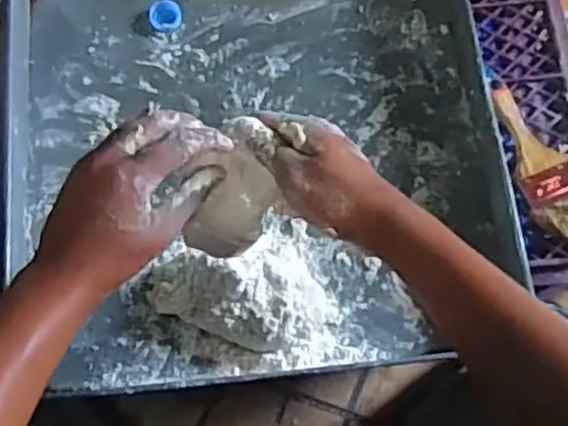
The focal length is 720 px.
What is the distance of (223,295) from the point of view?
2.063 feet

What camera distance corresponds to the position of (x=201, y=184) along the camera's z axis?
1.634 feet

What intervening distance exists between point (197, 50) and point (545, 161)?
0.368 metres

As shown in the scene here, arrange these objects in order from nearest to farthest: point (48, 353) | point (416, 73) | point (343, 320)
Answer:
point (48, 353)
point (343, 320)
point (416, 73)

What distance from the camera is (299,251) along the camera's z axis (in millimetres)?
689

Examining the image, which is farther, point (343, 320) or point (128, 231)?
point (343, 320)

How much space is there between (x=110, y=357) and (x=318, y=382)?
36.8cm

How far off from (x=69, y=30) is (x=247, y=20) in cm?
18.9

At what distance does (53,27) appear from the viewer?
0.744 m

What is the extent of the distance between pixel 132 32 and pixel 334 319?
361 mm

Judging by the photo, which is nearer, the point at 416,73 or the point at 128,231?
the point at 128,231

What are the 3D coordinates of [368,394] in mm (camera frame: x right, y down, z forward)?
(107, 230, 934)

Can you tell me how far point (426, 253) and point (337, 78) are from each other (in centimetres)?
34.2

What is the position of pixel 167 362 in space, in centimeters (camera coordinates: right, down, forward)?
(-10.6, 13.6, 65.6)

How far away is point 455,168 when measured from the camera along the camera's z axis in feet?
2.329

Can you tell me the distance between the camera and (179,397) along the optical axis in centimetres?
91.6

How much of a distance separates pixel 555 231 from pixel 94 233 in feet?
1.460

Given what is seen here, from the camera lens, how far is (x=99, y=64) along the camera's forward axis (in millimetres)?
733

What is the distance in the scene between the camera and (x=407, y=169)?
71.3 cm

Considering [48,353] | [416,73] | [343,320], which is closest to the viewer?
[48,353]

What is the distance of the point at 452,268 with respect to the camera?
43.5cm

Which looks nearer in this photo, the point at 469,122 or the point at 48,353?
the point at 48,353

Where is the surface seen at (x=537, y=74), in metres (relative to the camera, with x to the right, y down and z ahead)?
(0.262, -0.144, 0.746)
